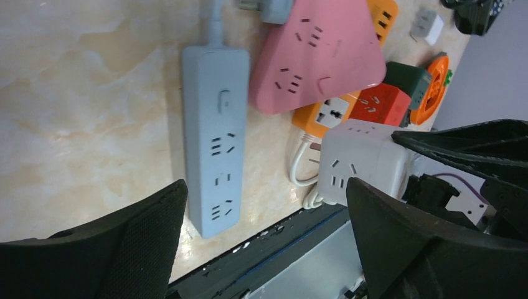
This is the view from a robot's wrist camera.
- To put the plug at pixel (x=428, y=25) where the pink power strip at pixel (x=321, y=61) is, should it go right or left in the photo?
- Left
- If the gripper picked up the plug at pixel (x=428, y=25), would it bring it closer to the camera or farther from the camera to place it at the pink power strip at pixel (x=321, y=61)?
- Closer
